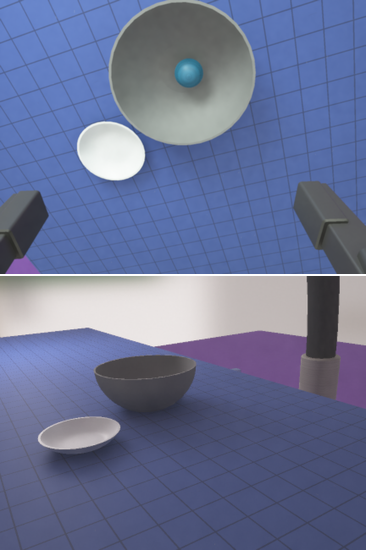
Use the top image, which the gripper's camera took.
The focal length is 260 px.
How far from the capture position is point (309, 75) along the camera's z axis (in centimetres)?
38.3

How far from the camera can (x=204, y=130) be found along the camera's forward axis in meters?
0.37

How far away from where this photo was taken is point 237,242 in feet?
1.78

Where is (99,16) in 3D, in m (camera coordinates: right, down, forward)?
(-0.113, -0.164, 0.356)

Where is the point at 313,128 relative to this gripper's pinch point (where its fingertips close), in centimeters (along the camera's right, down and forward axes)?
(21.5, -3.7, 32.3)

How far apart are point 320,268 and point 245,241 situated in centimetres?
18.6

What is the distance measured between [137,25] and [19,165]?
0.34 meters

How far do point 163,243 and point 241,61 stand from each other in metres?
0.40

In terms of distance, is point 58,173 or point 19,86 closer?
point 19,86

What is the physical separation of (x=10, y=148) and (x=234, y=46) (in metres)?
0.41

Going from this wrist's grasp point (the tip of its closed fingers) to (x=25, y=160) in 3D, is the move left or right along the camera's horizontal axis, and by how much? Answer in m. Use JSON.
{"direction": "left", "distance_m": 0.275}

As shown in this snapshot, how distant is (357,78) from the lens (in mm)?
383

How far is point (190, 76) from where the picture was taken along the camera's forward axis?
1.132 feet

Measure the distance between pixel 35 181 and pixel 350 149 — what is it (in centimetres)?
55.9

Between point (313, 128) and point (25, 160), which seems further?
point (25, 160)

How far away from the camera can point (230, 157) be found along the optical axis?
45.0cm

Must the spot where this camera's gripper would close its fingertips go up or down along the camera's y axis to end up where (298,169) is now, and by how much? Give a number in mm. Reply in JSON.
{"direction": "down", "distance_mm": 34}

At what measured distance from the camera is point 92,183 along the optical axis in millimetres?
483

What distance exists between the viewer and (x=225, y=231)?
529 mm

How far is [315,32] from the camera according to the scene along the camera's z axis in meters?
0.36

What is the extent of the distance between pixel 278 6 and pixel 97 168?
0.37 meters

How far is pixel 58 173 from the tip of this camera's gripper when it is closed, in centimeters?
44.0

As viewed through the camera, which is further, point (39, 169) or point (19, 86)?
point (39, 169)

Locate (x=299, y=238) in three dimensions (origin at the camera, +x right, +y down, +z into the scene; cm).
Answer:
(23.6, 20.6, 53.1)

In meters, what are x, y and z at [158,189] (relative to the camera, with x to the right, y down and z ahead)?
(-0.046, 0.097, 0.485)
